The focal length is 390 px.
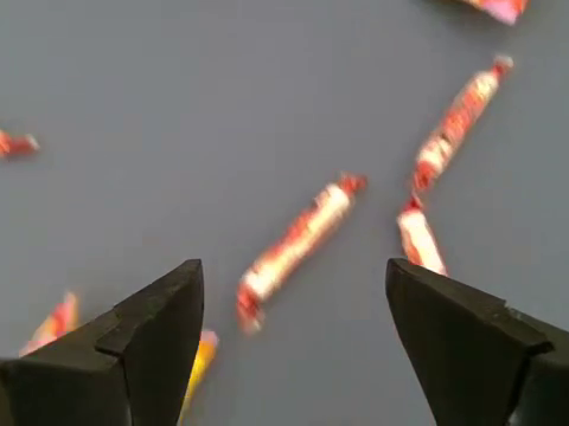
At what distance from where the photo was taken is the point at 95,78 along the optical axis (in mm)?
200

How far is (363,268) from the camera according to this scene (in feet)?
0.584

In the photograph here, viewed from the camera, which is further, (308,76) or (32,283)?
(308,76)

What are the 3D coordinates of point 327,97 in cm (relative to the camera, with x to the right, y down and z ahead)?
(2.3, -6.1, 20.5)

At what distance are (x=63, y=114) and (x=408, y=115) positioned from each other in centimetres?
18.0

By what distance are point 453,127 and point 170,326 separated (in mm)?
171

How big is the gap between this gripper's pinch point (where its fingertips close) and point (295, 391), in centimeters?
7.4

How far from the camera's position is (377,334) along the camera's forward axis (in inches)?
6.67

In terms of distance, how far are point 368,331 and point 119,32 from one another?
0.205m

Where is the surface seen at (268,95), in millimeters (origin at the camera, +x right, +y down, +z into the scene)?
(-9, -62, 204)

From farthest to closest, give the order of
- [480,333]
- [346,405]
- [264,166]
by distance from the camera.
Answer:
1. [264,166]
2. [346,405]
3. [480,333]

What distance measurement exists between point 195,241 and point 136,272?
0.097 ft

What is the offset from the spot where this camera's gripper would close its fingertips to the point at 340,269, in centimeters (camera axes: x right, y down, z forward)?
(2.3, 0.6, 6.7)

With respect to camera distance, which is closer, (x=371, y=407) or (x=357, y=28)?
(x=371, y=407)

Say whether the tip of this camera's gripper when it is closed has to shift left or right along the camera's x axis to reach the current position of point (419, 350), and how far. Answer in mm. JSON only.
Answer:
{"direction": "right", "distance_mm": 28}

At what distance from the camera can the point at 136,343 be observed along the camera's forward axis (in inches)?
2.45

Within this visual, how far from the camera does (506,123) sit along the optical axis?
20.8 cm

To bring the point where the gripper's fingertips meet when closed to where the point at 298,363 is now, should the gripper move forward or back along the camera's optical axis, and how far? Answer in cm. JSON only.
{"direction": "forward", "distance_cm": 5.4}

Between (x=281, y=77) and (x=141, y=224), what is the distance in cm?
10.7

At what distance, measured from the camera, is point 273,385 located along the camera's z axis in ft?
0.525

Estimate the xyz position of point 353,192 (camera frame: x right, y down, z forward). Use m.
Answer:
(0.033, -0.010, 0.187)

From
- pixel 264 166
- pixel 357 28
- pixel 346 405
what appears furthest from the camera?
pixel 357 28

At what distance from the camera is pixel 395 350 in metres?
0.167

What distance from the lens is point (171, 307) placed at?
0.254 feet

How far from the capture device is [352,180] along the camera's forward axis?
0.616 ft

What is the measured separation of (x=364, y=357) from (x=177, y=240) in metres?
0.098

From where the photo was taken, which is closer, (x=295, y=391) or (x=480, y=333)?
(x=480, y=333)
